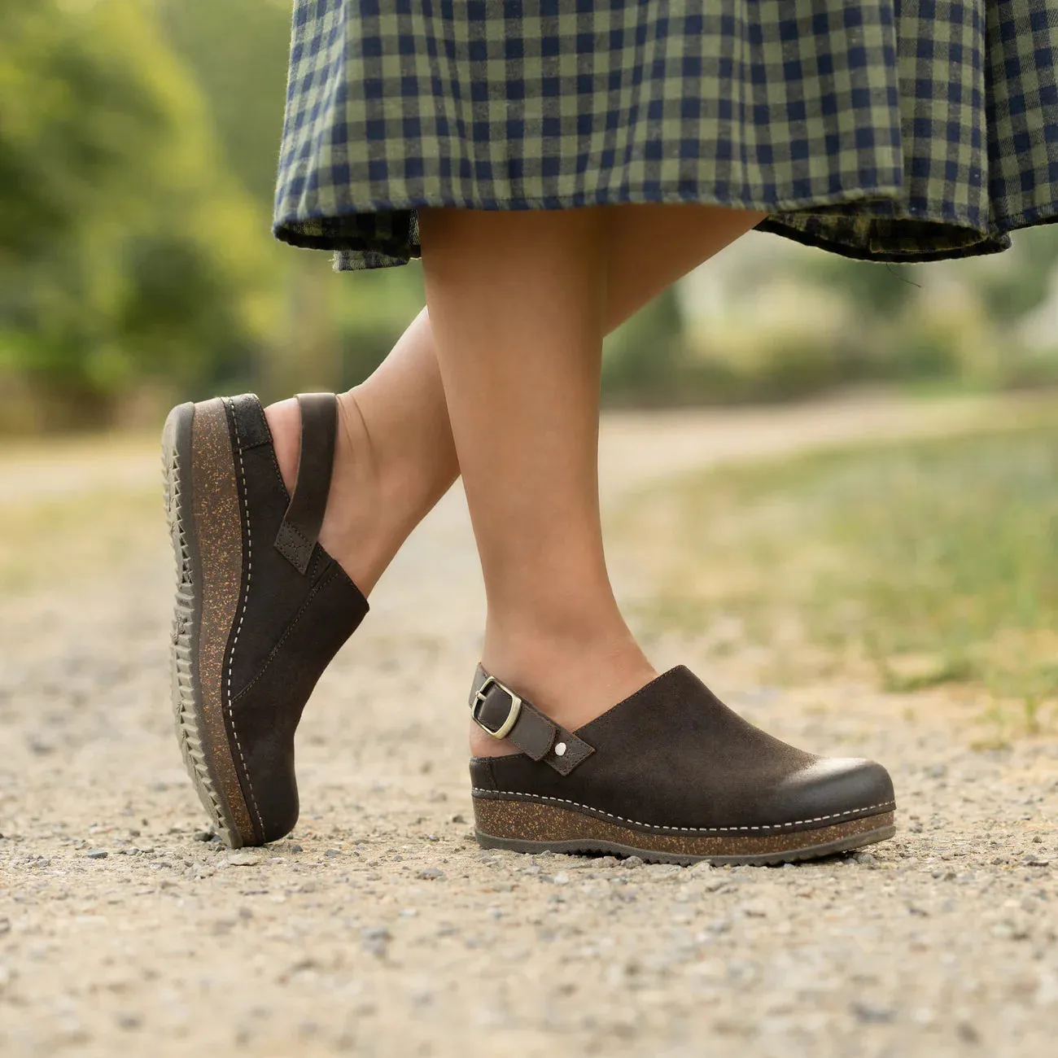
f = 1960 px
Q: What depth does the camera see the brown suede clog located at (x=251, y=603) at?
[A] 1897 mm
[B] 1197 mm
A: B
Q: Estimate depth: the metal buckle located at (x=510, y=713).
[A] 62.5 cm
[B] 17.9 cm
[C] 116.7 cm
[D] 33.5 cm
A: C
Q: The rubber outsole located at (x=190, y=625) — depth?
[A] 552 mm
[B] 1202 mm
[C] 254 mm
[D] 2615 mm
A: B
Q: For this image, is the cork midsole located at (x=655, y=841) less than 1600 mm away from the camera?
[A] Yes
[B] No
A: A
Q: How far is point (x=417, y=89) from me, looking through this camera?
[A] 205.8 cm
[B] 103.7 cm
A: B
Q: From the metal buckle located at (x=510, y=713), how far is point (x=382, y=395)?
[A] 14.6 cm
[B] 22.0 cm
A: B
